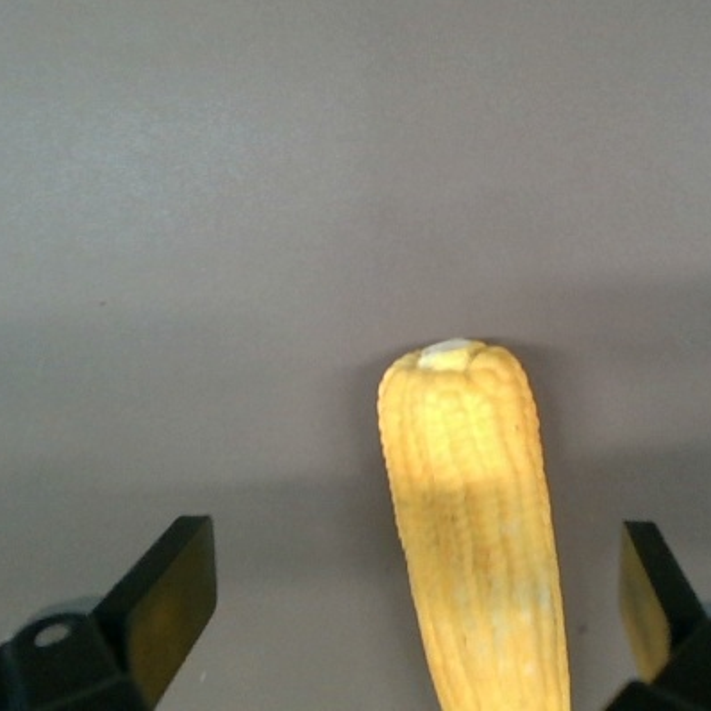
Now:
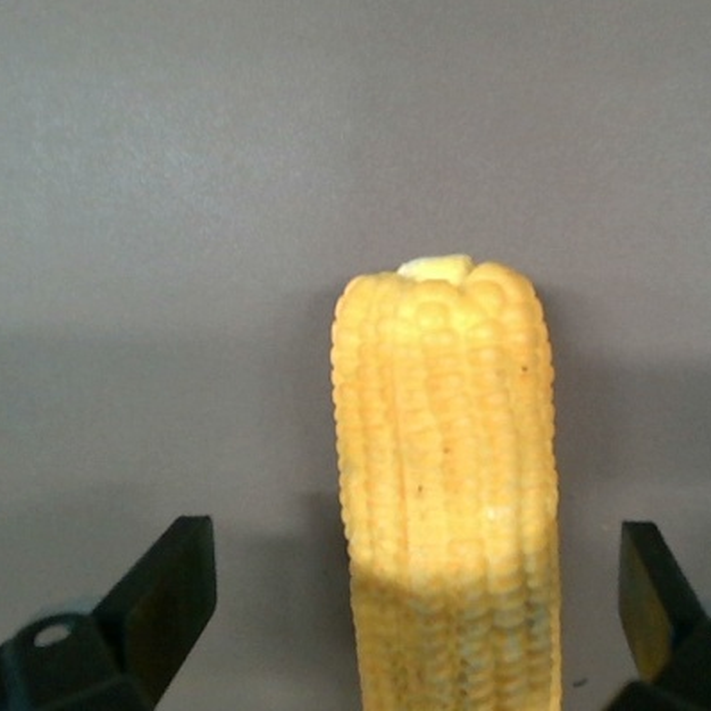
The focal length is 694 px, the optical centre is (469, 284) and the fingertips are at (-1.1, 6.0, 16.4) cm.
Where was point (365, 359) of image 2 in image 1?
[405, 431]
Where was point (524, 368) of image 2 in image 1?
[516, 427]
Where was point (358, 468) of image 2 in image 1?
[407, 504]
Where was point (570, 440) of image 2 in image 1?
[558, 462]
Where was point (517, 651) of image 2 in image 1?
[529, 615]
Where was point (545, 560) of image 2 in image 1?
[545, 553]
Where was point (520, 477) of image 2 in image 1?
[521, 501]
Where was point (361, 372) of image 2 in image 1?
[403, 440]
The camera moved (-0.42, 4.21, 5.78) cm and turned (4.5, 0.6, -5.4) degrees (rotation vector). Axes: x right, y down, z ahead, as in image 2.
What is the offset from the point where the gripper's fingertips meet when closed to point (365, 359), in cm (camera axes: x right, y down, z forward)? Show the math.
Match in image 1: (405, 431)
Lens distortion: small
Without the rotation = (405, 431) rotated by (-4.5, -0.6, 5.4) degrees = (380, 482)
Disparity in y = 482 - 359 = 123 px
Pixels from centre = 482 - 284 = 198 px
Depth = (focal length × move down - pixels from centre × move ahead) / disparity = (694 × 4.21 - 198 × 5.78) / 123 = (2921.74 - 1144.44) / 123 = 1777.3 / 123 = 14.4 cm
Right of the camera = (x - centre x) × depth / focal length = (365 - 469) × 14.4 / 694 = -2.2 cm
Down from the camera = (y - centre y) × depth / focal length = (359 - 284) × 14.4 / 694 = 1.6 cm
From the fingertips = (right, down, depth) - fingertips = (-2.2, 1.6, 14.4) - (-1.1, 6.0, 16.4) = (-1.1, -4.4, -2.0) cm
If I closed now, would that point be between the fingertips? no
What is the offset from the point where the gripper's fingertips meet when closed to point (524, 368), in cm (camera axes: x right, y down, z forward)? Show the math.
Match in image 1: (516, 427)
Lens distortion: small
Without the rotation = (516, 427) rotated by (-4.5, -0.6, 5.4) degrees = (493, 488)
Disparity in y = 488 - 368 = 120 px
Pixels from centre = 488 - 284 = 204 px
Depth = (focal length × move down - pixels from centre × move ahead) / disparity = (694 × 4.21 - 204 × 5.78) / 120 = (2921.74 - 1179.12) / 120 = 1742.62 / 120 = 14.5 cm
Right of the camera = (x - centre x) × depth / focal length = (524 - 469) × 14.5 / 694 = 1.1 cm
Down from the camera = (y - centre y) × depth / focal length = (368 - 284) × 14.5 / 694 = 1.8 cm
From the fingertips = (right, down, depth) - fingertips = (1.1, 1.8, 14.5) - (-1.1, 6.0, 16.4) = (2.2, -4.2, -1.9) cm
If I closed now, would that point be between the fingertips? no
